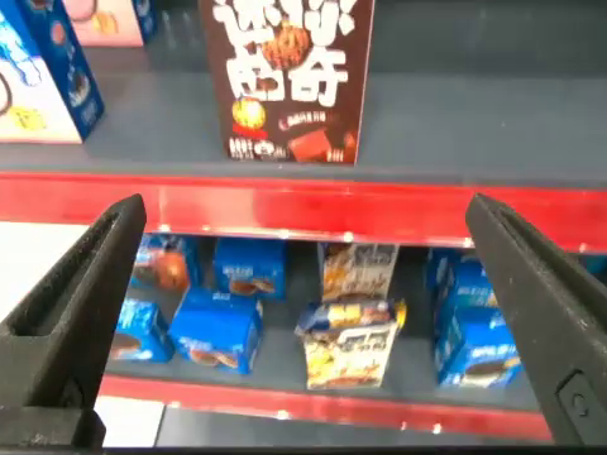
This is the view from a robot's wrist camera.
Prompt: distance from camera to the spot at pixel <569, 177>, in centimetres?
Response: 27.0 cm.

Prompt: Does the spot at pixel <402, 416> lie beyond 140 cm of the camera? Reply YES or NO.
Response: NO.

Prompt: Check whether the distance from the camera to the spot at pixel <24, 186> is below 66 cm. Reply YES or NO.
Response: YES.

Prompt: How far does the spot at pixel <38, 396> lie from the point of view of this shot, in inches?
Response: 2.6 in.

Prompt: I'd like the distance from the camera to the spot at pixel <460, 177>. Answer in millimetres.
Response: 269 mm.

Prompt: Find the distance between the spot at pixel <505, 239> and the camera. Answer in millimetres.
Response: 110 mm.

